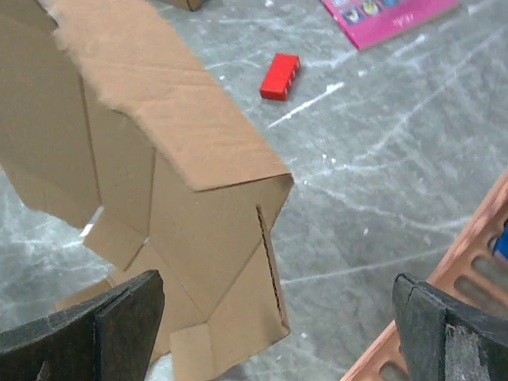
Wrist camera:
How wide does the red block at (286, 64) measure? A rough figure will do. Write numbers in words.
Three centimetres
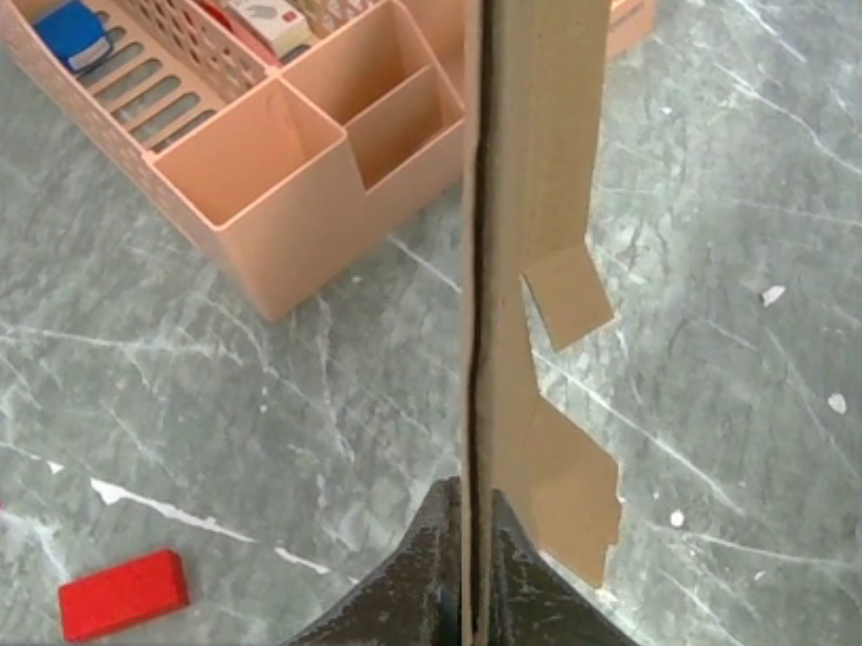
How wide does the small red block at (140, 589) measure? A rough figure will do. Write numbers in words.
Three centimetres
